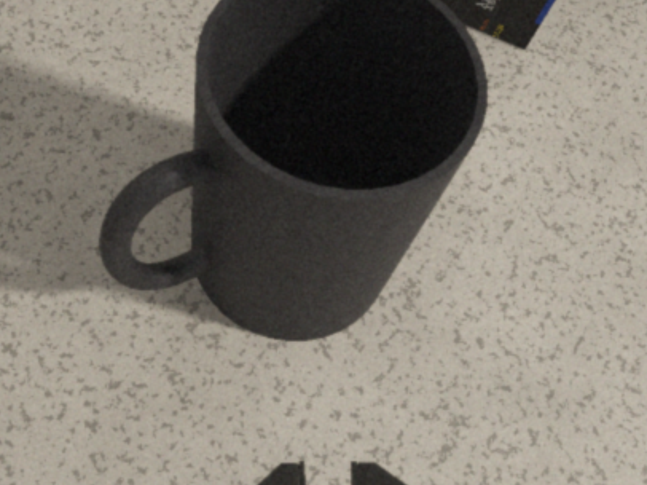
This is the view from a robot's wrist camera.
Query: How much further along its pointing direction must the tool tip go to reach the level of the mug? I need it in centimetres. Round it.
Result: 15
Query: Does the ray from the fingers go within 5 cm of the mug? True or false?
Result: False.
